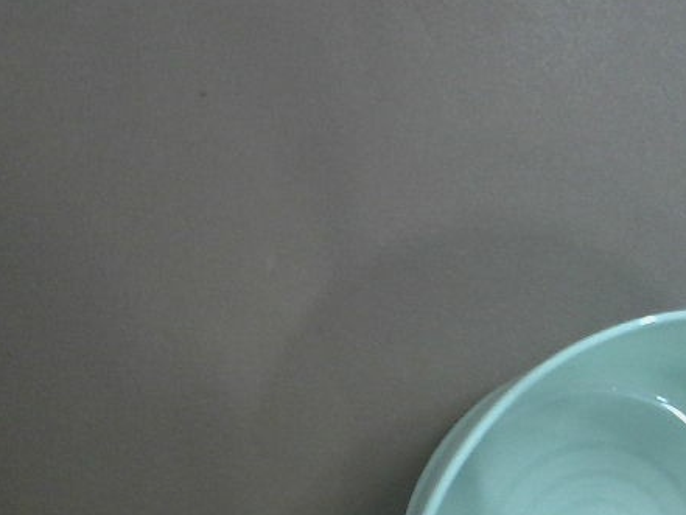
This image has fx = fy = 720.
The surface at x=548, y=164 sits 18.0 centimeters from the camera.
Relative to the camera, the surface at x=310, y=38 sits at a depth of 17.4 centimeters.
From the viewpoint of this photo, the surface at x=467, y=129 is 17.8 centimeters away.
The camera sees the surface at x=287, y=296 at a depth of 16.7 centimeters.
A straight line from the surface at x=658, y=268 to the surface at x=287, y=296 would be 9.4 centimeters long.
